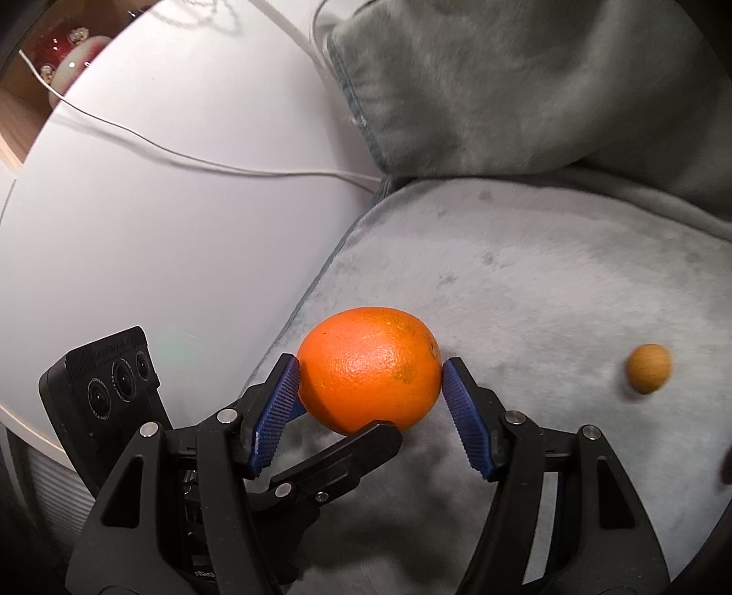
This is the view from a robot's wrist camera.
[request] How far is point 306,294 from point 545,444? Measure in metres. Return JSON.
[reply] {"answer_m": 0.291}
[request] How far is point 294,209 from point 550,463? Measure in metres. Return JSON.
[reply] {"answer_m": 0.303}
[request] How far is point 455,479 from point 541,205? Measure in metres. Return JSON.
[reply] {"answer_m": 0.201}
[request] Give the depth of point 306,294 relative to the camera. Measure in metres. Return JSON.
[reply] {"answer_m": 0.319}
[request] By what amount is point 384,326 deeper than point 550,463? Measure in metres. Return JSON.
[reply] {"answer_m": 0.057}
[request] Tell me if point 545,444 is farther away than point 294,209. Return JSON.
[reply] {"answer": false}
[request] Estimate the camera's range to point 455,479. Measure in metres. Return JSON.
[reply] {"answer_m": 0.128}
